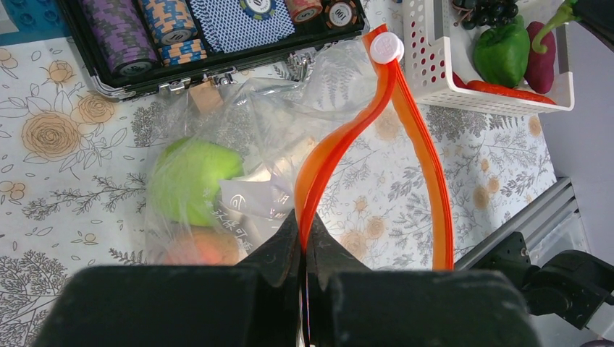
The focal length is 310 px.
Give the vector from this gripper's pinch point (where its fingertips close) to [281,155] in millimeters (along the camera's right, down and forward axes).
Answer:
(-28, -42, 200)

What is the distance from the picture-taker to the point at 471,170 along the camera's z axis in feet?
1.636

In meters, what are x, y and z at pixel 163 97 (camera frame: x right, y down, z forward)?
(-0.141, -0.077, 0.301)

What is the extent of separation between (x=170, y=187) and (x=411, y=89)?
332 mm

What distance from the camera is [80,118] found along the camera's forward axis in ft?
0.887

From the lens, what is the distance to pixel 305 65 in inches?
13.47

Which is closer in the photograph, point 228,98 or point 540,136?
point 228,98

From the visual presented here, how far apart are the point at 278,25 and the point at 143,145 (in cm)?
18.5

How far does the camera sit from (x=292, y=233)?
0.358ft

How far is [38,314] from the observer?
250 mm

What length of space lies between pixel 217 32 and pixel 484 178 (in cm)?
45.8

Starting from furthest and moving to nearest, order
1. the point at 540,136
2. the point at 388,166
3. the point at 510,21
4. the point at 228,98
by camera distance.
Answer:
the point at 540,136 > the point at 510,21 > the point at 388,166 > the point at 228,98

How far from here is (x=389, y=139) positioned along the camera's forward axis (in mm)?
427

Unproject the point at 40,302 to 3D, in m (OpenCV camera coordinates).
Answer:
(-0.218, 0.103, 0.251)

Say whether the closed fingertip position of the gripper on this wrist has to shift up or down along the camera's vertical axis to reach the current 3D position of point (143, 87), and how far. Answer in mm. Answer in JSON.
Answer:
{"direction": "up", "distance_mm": 94}

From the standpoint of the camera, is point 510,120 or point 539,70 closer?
point 539,70

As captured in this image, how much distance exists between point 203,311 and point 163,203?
26.0 centimetres

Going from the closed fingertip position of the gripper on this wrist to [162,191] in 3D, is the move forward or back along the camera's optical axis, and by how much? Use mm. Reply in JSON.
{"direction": "forward", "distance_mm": 113}

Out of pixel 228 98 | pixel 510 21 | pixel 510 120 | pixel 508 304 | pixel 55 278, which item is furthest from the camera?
pixel 510 120

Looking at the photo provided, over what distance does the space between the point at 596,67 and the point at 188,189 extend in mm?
684

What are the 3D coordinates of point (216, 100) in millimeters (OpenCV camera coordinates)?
(-89, -74, 301)

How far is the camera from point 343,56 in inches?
15.75

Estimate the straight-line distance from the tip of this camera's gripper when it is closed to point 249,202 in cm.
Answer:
10.6

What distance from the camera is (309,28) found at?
360mm

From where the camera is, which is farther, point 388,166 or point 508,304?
point 388,166

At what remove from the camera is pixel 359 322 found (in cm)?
3.0

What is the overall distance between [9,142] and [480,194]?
58.4 centimetres
